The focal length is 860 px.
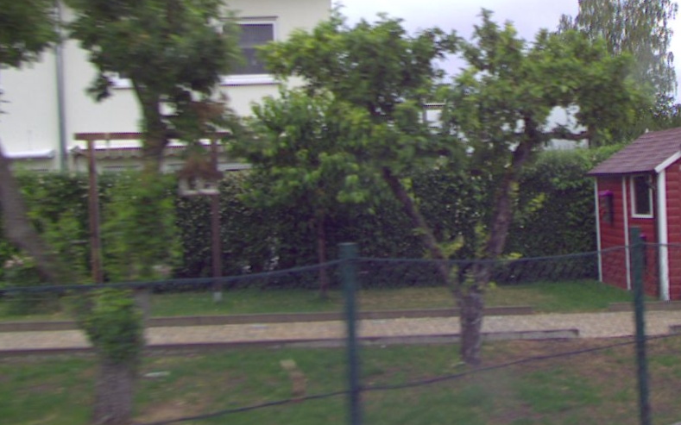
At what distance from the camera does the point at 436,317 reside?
989cm

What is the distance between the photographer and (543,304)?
10.6 m

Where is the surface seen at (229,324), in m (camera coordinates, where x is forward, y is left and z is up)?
(9.92, 1.23, -1.22)

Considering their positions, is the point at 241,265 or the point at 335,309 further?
the point at 241,265

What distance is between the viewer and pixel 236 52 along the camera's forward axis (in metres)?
5.58

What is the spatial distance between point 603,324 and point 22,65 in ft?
20.3

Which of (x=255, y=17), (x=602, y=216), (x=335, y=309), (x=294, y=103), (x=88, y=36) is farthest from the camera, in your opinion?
(x=255, y=17)

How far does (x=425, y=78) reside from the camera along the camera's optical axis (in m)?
7.86

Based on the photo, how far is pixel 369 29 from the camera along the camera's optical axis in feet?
24.3

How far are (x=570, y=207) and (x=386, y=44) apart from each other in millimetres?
7421

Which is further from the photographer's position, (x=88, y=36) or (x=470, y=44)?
(x=470, y=44)

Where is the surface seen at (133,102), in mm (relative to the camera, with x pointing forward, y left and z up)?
(16836, 3940, 2045)

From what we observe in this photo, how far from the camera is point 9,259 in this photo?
11.4 meters

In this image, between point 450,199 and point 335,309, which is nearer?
point 335,309

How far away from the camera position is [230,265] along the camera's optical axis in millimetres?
13622

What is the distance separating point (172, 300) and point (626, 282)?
643cm

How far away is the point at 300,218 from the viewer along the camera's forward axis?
43.6 ft

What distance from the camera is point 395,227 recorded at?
1343 centimetres

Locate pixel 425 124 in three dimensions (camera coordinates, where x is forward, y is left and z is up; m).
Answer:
(7.93, -0.80, 0.79)

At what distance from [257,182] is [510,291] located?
3.94 metres

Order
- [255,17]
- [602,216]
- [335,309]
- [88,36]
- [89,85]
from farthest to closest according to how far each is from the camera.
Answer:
[255,17]
[602,216]
[335,309]
[89,85]
[88,36]

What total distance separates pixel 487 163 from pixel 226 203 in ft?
20.3

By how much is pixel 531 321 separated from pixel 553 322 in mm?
368
